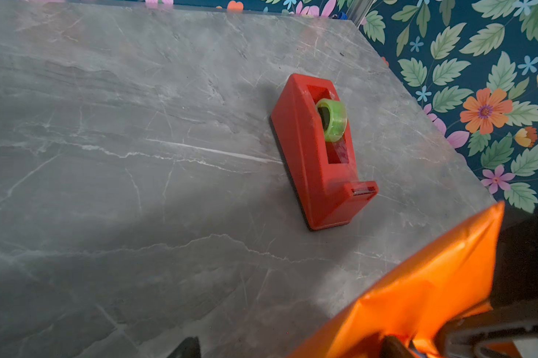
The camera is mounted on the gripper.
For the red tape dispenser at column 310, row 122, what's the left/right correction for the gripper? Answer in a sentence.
Lining my fingers up with the red tape dispenser at column 310, row 122 takes a sideways move of 1.5 cm right.
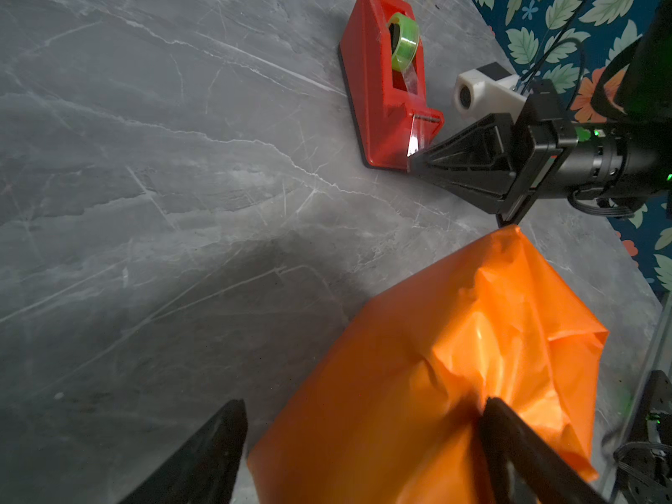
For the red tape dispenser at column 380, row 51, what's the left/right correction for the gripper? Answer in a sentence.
Lining my fingers up with the red tape dispenser at column 380, row 51 takes a sideways move of 1.0 cm right.
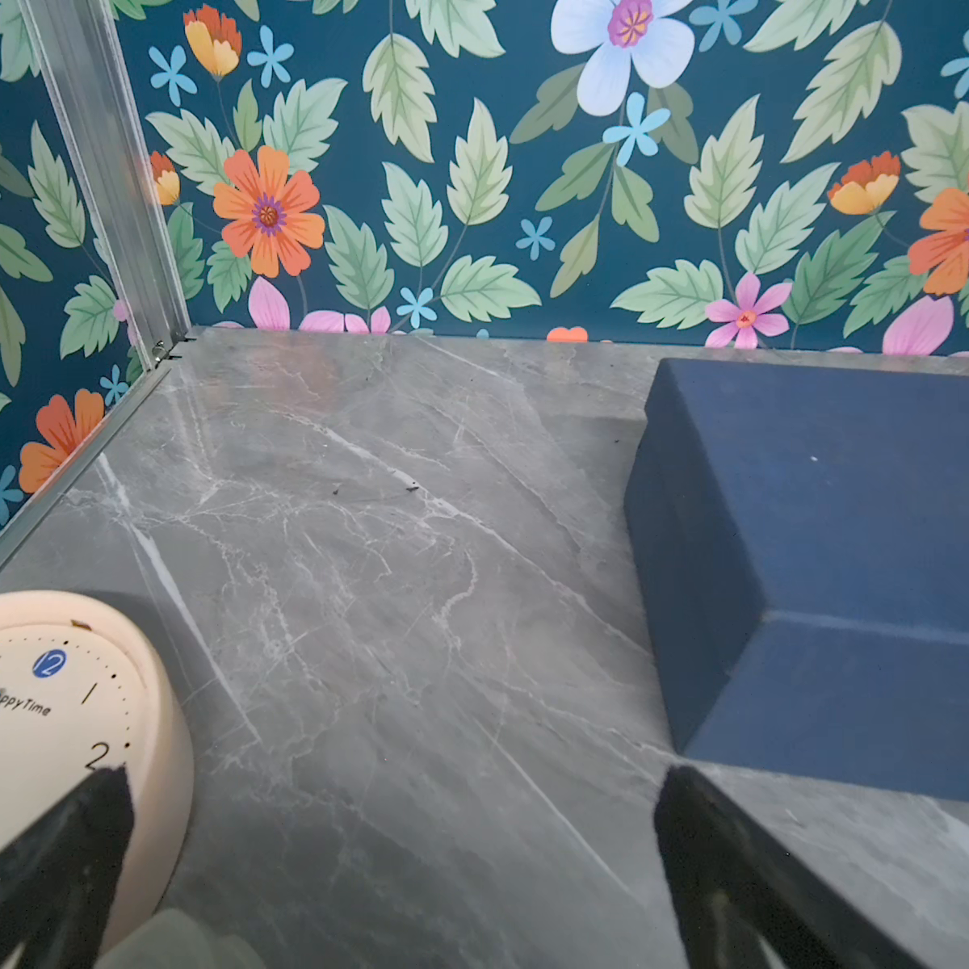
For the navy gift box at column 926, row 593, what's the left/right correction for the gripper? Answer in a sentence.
Lining my fingers up with the navy gift box at column 926, row 593 takes a sideways move of 13.9 cm right.
